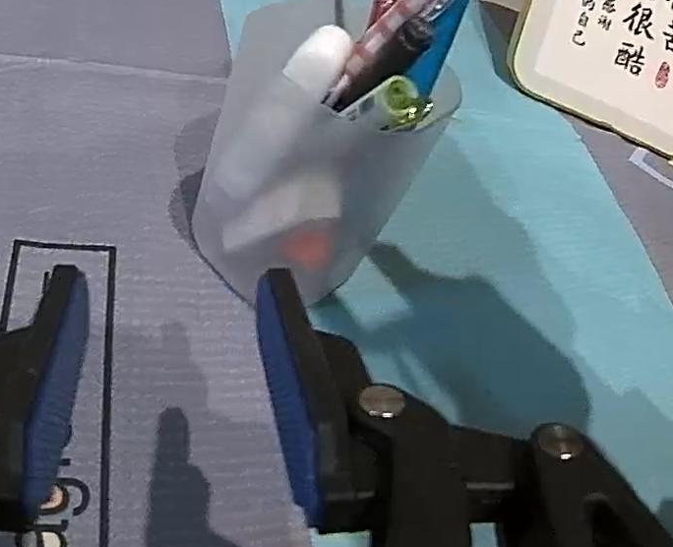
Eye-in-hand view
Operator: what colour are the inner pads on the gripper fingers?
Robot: dark blue
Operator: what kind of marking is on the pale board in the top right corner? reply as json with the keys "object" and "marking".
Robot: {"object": "pale board", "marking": "black chinese characters and a small red stamp"}
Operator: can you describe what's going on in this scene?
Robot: a black gripper with blue finger pads is reaching toward a frosted plastic cup full of pens and other bits. the cup stands on a grey and teal surface, with shadows falling across it. a pale board with chinese writing is partly visible in the top right corner.
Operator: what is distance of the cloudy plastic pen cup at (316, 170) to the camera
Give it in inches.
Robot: 7.0
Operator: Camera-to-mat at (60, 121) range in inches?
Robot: 9.6
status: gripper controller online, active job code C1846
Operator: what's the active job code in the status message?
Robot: the active job code is C1846.
